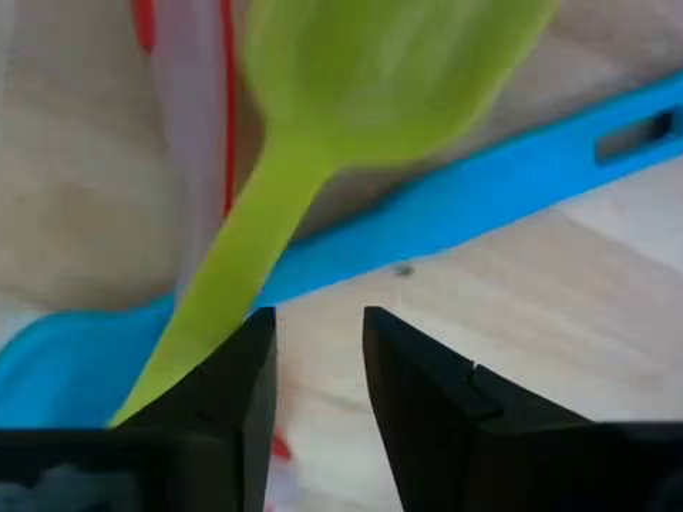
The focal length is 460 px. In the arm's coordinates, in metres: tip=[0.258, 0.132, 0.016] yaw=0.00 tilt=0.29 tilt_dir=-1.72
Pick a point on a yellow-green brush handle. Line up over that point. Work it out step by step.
Yellow-green brush handle: pixel (288, 214)
Going straight down, the gripper lands at: (329, 287)
Gap right in the image: about -0.010 m
Gap up in the image: about 0.028 m
Image right, in the arm's axes = (cos(yaw), sin(yaw)) = (cos(0.00), sin(0.00)) = (1.000, 0.000)
Image up, in the arm's axes = (-sin(yaw), cos(yaw)) = (0.000, 1.000)
Move = gap right * image right + gap up * image up = -0.010 * (1.000, 0.000) + 0.028 * (0.000, 1.000) = (-0.010, 0.028) m
New position = tip + move = (0.258, 0.132) + (-0.010, 0.028) = (0.248, 0.160) m
Length of the move = sqrt((-0.010)^2 + 0.028^2) = 0.030 m
Lined up to begin with (within 0.02 m)? 0.030 >= 0.02, so no
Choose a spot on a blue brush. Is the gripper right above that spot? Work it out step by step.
Blue brush: pixel (501, 157)
Going straight down, the gripper lands at: (329, 287)
Gap right in the image: about 0.038 m
Gap up in the image: about 0.036 m
Image right, in the arm's axes = (cos(yaw), sin(yaw)) = (cos(0.00), sin(0.00)) = (1.000, 0.000)
Image up, in the arm's axes = (-sin(yaw), cos(yaw)) = (0.000, 1.000)
Move = gap right * image right + gap up * image up = 0.038 * (1.000, 0.000) + 0.036 * (0.000, 1.000) = (0.038, 0.036) m
New position = tip + move = (0.258, 0.132) + (0.038, 0.036) = (0.296, 0.168) m
Length of the move = sqrt(0.038^2 + 0.036^2) = 0.052 m
Lined up (within 0.02 m)? 0.052 >= 0.02, so no
